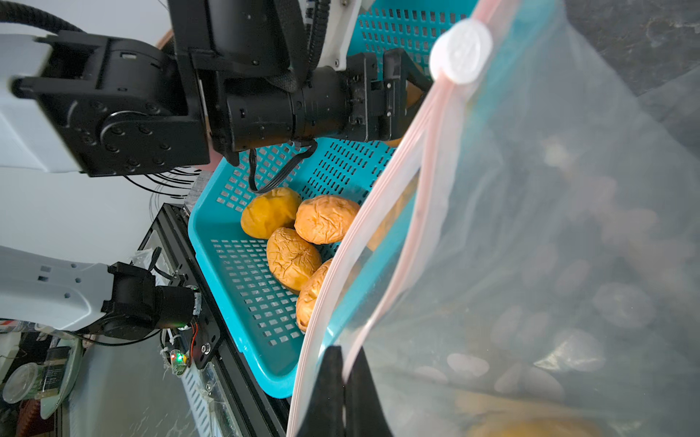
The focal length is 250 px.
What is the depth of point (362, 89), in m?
0.188
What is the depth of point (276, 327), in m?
0.245
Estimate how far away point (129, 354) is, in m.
0.511
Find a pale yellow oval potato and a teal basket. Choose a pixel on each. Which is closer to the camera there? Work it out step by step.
Pale yellow oval potato: pixel (292, 254), depth ~ 28.8 cm
Teal basket: pixel (343, 169), depth ~ 35.0 cm
Depths: 28.8 < 35.0
Closer to the camera: pale yellow oval potato
